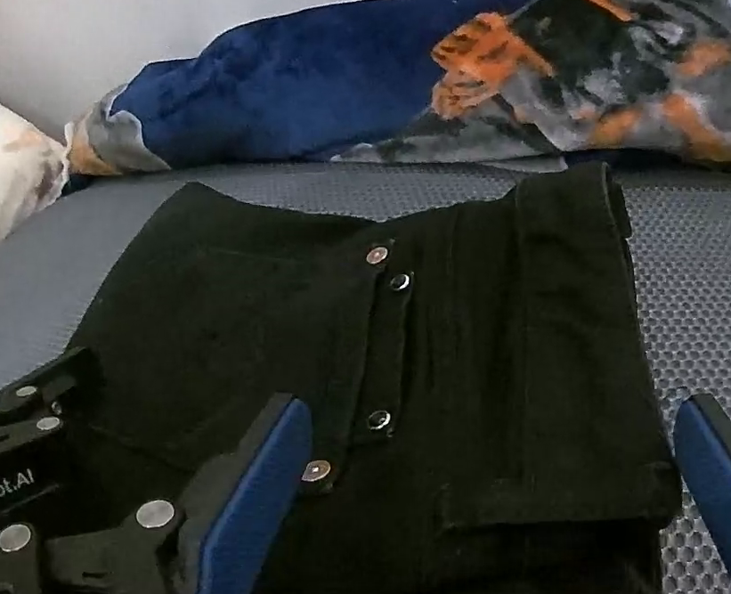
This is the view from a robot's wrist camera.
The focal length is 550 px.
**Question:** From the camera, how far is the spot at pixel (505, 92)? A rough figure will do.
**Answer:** 31 centimetres.

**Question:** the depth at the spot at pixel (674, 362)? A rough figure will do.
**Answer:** 20 centimetres.

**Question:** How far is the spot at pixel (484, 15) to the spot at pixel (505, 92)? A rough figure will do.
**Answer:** 5 centimetres.

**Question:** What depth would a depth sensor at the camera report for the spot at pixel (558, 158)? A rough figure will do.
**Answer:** 33 centimetres.

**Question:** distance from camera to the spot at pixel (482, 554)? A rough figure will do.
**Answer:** 12 centimetres.

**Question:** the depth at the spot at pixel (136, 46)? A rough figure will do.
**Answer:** 52 centimetres.

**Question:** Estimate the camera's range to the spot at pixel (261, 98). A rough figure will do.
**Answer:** 38 centimetres.

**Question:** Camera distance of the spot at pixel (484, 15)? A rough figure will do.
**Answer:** 30 centimetres.

